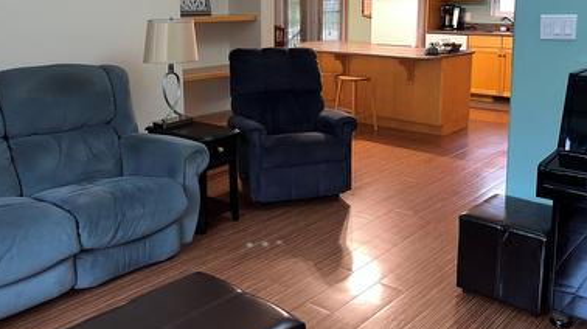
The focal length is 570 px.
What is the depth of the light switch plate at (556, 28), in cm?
263.7
